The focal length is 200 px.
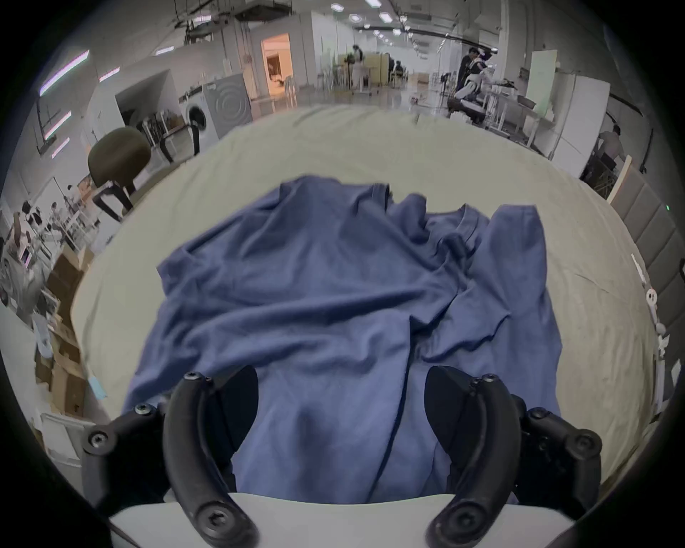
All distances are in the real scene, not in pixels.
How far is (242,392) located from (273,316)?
0.09 m

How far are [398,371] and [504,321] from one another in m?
0.12

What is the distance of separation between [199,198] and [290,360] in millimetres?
365

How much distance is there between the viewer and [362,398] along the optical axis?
0.13m

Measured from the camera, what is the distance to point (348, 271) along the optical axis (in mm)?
195

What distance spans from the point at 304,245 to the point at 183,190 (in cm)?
39.1

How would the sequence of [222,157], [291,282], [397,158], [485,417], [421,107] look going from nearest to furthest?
1. [485,417]
2. [291,282]
3. [397,158]
4. [222,157]
5. [421,107]

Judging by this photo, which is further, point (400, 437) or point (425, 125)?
point (425, 125)

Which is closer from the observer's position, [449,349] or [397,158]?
[449,349]

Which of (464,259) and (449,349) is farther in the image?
(464,259)

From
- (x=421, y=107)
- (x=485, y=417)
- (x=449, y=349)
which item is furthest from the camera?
(x=421, y=107)

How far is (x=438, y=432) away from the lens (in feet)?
0.23

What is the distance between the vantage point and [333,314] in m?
0.17

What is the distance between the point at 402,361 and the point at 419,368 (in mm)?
19

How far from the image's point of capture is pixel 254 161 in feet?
1.23

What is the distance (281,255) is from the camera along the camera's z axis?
0.21 m

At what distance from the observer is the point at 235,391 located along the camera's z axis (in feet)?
0.24

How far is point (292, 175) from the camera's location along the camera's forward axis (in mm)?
317

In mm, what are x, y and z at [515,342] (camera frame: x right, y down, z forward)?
(165, 64, 141)

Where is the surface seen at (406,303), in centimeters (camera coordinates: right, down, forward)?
(5.7, 2.5, 17.4)

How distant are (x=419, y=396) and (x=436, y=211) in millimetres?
225

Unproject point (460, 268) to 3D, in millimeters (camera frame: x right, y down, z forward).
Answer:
(123, -7, 191)

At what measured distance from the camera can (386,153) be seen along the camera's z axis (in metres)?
0.35
